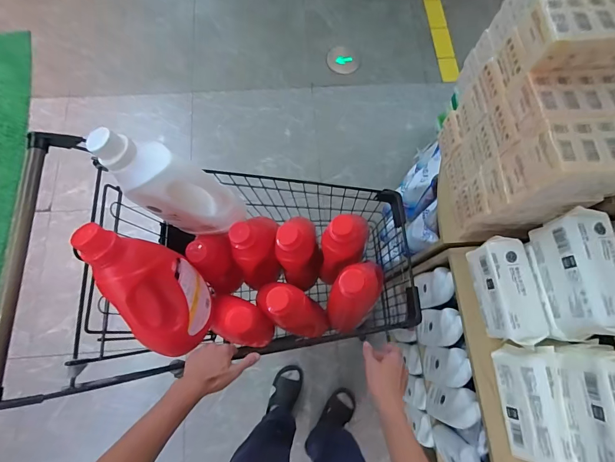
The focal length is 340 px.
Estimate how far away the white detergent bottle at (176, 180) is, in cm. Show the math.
Edge pixels: (88, 134), (231, 225)
True size ≈ 33.6 cm
Size in pixels = √((231 - 88)² + (225 - 134)²) = 169 px
Distance = focal length · true size / size in pixels = 340 · 33.6 / 169 = 67.6 cm
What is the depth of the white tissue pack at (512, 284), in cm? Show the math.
Edge pixels: (491, 237), (523, 346)
True size ≈ 21.9 cm
Size in pixels = √((523 - 491)² + (346 - 237)²) = 114 px
Distance = focal length · true size / size in pixels = 340 · 21.9 / 114 = 65.3 cm
